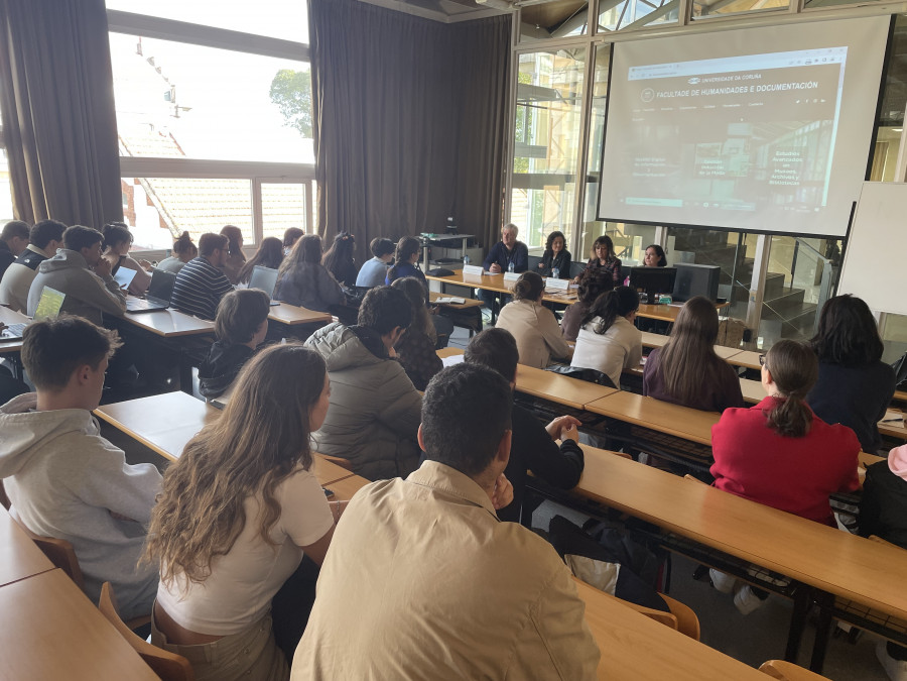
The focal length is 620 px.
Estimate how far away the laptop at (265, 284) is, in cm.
500.0
